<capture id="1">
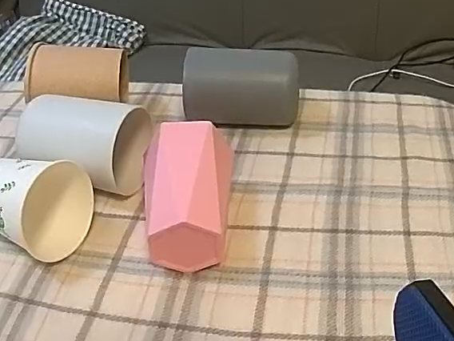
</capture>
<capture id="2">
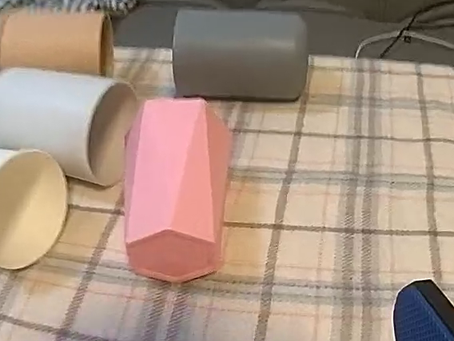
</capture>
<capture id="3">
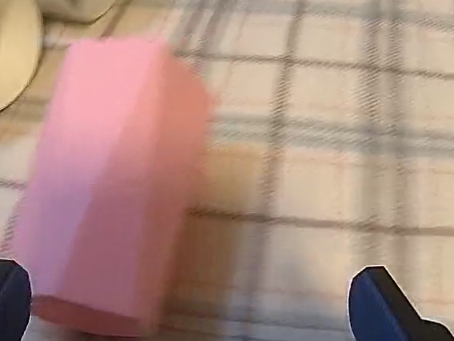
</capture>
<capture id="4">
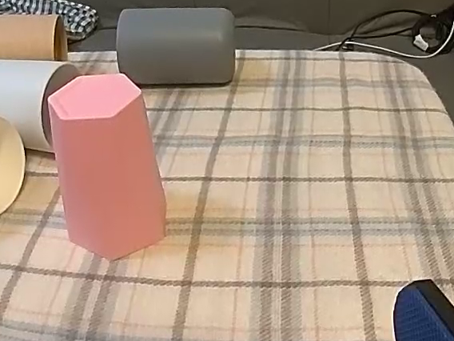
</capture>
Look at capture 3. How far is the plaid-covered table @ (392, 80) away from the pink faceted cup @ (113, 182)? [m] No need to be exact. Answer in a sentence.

I'd say 0.16 m.

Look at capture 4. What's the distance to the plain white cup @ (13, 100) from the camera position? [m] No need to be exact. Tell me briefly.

Approximately 0.35 m.

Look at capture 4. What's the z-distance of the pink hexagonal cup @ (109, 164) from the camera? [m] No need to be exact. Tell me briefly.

Looks like 0.26 m.

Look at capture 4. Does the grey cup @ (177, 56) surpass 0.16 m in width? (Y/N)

N

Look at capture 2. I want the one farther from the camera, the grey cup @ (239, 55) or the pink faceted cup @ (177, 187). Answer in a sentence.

The grey cup is farther.

